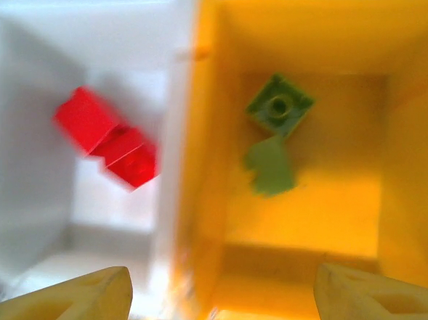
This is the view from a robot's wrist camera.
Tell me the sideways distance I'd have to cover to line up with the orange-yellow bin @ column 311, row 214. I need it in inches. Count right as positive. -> 2.4
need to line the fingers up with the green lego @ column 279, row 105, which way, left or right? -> right
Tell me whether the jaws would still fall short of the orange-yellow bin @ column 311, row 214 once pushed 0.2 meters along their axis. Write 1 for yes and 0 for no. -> 0
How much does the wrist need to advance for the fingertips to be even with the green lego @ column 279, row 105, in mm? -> 106
